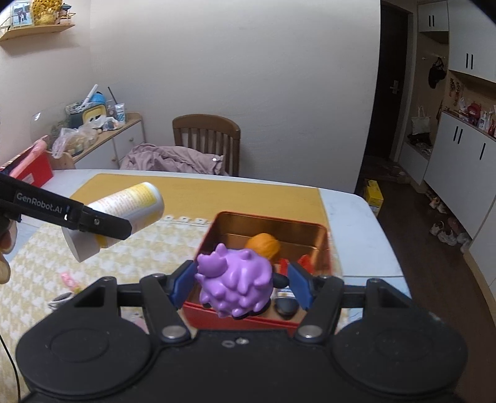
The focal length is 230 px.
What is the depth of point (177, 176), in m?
0.611
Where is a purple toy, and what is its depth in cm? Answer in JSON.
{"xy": [235, 280], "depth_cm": 12.2}
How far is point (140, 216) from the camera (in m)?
0.205
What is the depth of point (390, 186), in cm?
213.3
